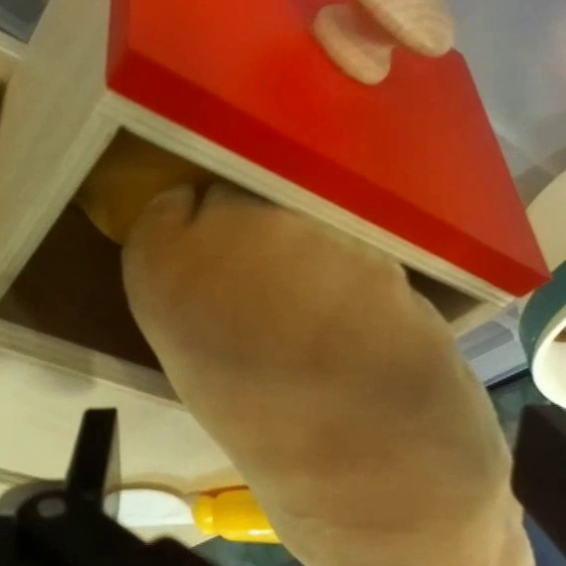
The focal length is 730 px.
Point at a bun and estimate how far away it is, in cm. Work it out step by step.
Location: (331, 398)
Edges: (237, 472), (447, 323)
Span in pixels = sqrt((447 - 237)^2 + (472 - 323)^2) = 257 px
Actual span ≈ 5.6 cm
Depth = focal length * actual span / span in pixels = 730 * 5.6 / 257 = 15.9 cm
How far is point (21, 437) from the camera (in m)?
0.211
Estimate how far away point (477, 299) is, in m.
0.176
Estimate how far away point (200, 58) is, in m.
0.130
